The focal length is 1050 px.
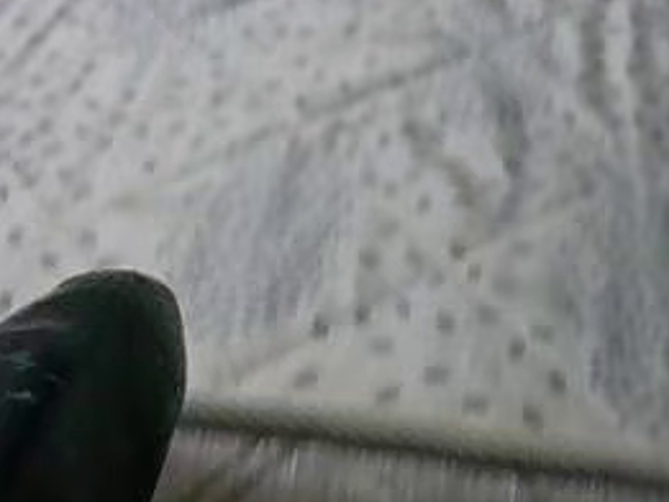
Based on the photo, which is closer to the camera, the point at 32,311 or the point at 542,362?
the point at 32,311

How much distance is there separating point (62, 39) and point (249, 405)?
23.2cm

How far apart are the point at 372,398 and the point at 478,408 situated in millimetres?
34

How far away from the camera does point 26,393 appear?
7.3cm

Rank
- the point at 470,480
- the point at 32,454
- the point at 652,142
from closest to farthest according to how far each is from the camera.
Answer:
the point at 32,454, the point at 470,480, the point at 652,142

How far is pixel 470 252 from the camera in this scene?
37.9cm

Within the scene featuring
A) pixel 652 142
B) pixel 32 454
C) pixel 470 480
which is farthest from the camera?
pixel 652 142

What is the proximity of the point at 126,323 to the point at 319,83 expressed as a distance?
0.37 metres

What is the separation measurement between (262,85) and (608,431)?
219 mm

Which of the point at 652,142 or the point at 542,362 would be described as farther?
the point at 652,142

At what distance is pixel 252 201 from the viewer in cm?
40.3

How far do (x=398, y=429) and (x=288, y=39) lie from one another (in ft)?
0.72

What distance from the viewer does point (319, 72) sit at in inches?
18.14

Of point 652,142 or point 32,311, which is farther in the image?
point 652,142

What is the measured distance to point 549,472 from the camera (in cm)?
31.6

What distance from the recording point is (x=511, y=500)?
0.32 metres

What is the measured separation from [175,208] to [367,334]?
9.6 cm

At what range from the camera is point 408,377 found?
0.34m

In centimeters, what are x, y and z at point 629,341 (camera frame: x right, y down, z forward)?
(10.0, 3.1, 34.6)

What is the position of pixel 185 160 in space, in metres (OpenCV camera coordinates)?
(-0.058, -0.035, 0.423)

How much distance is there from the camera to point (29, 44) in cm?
48.6

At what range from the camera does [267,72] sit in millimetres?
464

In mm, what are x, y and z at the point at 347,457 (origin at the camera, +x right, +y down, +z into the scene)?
(4, 65, 326)
